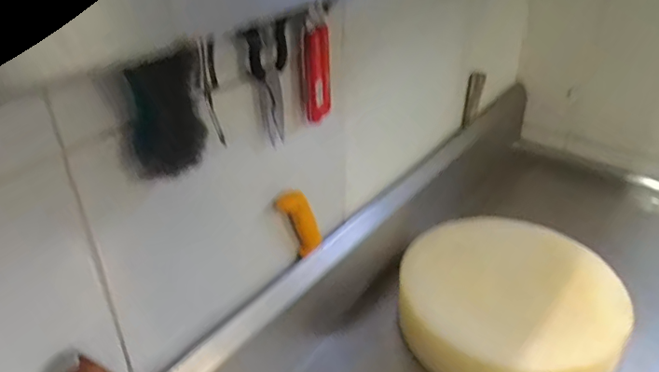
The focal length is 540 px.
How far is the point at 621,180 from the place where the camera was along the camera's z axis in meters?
1.331

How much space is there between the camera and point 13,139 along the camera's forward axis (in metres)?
0.571

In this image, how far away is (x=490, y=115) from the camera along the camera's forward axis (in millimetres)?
1262

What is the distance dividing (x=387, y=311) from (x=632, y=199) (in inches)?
29.58

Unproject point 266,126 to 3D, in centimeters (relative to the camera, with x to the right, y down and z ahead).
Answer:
(-7.6, -7.1, 64.7)

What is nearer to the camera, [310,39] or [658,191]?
[310,39]

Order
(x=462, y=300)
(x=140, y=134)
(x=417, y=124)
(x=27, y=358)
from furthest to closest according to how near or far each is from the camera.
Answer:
(x=417, y=124)
(x=462, y=300)
(x=27, y=358)
(x=140, y=134)

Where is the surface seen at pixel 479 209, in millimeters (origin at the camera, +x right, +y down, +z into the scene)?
(434, 67, 1570)

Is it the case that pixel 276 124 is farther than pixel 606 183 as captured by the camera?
No

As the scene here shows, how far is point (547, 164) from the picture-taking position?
1.346 metres

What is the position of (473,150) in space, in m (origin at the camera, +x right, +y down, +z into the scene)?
(0.372, -0.091, 1.398)

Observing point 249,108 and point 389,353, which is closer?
point 249,108

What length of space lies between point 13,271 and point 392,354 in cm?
58.2

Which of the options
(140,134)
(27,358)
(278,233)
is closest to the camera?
(140,134)

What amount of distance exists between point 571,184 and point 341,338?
0.785m

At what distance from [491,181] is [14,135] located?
119.4cm

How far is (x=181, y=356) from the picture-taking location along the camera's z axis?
0.688 metres

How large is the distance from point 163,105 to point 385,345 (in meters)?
0.596

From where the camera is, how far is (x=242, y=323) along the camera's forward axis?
78.8 cm

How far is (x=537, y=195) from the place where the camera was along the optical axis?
4.750ft

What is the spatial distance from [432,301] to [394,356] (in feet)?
0.372

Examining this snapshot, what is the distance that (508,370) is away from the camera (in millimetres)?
793

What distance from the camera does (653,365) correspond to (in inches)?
36.34
